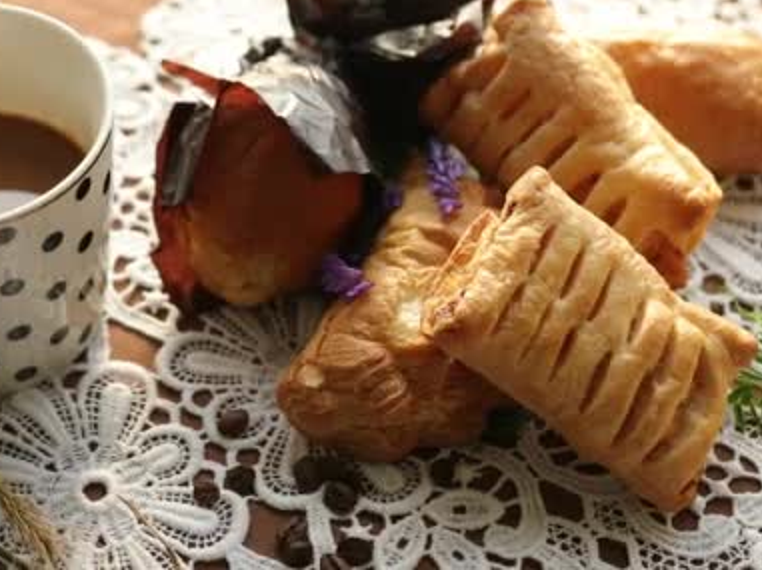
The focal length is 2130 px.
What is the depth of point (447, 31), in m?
0.601
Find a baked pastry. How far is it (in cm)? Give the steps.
Location: (587, 341)
Edges: (467, 233), (707, 449)
Apparent size = sqrt((707 - 467)^2 + (449 - 233)^2) = 323 px
Physical size ≈ 8.3 cm
Depth = focal length * physical size / apparent size = 2130 * 8.3 / 323 = 54.7 cm
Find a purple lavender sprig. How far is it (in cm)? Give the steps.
Location: (445, 177)
Edges: (437, 139), (451, 215)
Apparent size = sqrt((451 - 437)^2 + (215 - 139)^2) = 77 px
Physical size ≈ 2.1 cm
Depth = focal length * physical size / apparent size = 2130 * 2.1 / 77 = 58.1 cm
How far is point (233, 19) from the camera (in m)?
0.698
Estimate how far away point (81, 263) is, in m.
0.568
